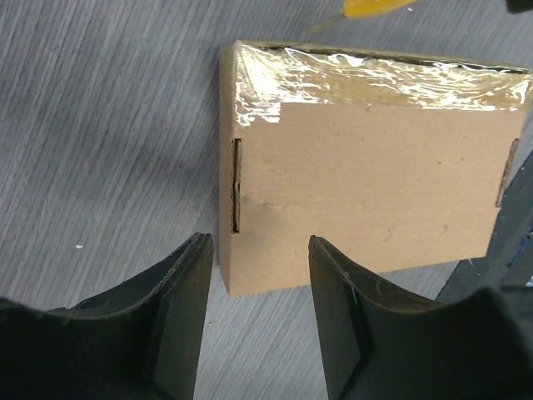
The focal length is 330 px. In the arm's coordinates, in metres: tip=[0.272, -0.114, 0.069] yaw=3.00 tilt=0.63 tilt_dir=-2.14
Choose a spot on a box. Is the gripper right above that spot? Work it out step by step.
Box: pixel (366, 167)
Spot straight below the gripper: (246, 222)
Error right in the image ≈ 0.071 m
Error up in the image ≈ 0.025 m
Image right, in the arm's axes = (cos(yaw), sin(yaw)) = (cos(3.00), sin(3.00)) = (-0.990, 0.141)
Image up, in the arm's axes = (-sin(yaw), cos(yaw)) = (-0.141, -0.990)
Move = error right · image right + error up · image up = 0.071 · (-0.990, 0.141) + 0.025 · (-0.141, -0.990) = (-0.074, -0.015) m
New position = tip + move = (0.272, -0.114) + (-0.074, -0.015) = (0.198, -0.129) m
Distance to move = √((-0.074)² + (-0.015)²) = 0.076 m
Lined up (within 0.02 m)? 0.076 ≥ 0.02, so no
